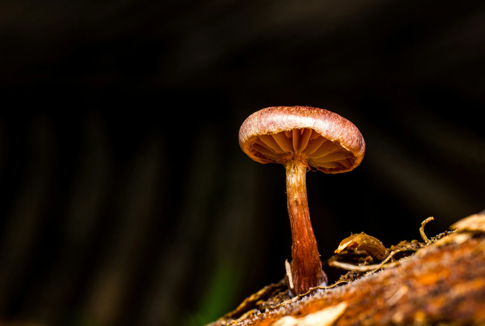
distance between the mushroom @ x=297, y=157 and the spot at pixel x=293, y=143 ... 0.4 cm
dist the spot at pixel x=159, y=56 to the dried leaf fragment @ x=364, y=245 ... 6.2 cm
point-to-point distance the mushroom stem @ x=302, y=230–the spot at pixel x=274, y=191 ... 2.5 cm
